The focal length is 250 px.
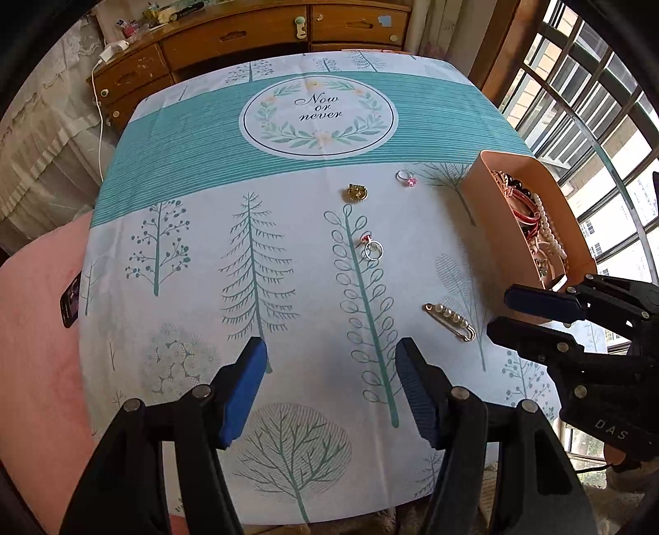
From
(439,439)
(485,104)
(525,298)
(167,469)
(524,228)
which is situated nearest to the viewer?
(439,439)

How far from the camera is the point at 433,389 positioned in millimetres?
79

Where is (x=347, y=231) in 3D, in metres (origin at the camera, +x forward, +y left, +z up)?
(0.216, -0.017, 0.041)

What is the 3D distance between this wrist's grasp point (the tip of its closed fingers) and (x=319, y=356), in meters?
0.06

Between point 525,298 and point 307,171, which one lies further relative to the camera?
point 307,171

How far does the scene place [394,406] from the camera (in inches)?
6.83

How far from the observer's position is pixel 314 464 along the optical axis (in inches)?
6.24

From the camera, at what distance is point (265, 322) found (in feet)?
0.63

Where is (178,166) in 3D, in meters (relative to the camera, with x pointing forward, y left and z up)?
(0.243, 0.178, 0.134)

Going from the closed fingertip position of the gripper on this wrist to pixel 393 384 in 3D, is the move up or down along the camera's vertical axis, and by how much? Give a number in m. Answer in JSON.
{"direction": "down", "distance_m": 0.047}

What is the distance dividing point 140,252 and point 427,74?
0.53 m

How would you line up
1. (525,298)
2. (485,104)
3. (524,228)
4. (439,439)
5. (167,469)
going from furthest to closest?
1. (485,104)
2. (524,228)
3. (167,469)
4. (525,298)
5. (439,439)

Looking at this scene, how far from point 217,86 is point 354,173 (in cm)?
31.0

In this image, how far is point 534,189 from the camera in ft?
0.77

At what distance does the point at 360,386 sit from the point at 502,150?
1.187 ft

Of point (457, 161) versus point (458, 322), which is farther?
point (457, 161)

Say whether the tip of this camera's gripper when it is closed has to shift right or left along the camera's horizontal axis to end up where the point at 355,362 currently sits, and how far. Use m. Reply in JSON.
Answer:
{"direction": "right", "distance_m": 0.021}

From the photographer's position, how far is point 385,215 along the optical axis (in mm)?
222

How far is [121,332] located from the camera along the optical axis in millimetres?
183

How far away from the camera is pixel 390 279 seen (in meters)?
0.20

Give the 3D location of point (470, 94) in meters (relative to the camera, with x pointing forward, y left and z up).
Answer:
(0.313, -0.258, 0.335)

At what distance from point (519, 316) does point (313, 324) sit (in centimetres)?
18.8

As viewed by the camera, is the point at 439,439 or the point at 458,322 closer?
the point at 439,439

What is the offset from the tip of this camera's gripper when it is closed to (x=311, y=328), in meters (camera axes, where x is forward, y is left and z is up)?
(0.061, 0.013, -0.003)

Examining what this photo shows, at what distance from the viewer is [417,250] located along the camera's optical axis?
212 mm

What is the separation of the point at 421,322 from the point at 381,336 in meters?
0.04

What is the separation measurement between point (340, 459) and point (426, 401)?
130mm
